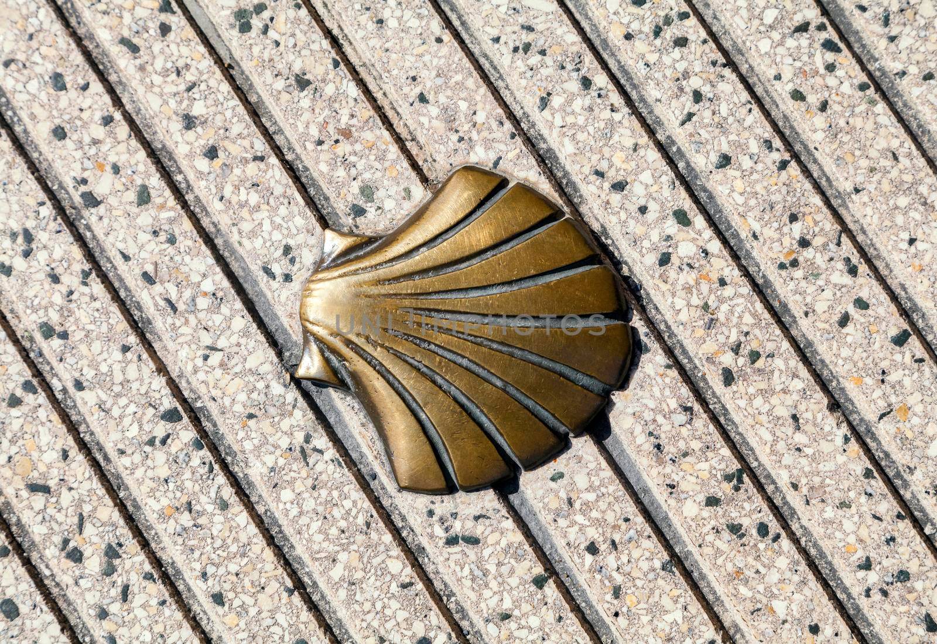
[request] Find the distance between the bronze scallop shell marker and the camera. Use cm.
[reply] 30.3 cm.
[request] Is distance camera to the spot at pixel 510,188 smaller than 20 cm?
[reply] No.
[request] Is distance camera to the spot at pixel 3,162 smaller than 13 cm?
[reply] No.
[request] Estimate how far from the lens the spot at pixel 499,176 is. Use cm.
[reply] 30.9 cm.
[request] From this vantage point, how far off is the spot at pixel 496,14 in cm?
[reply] 31.6 cm.
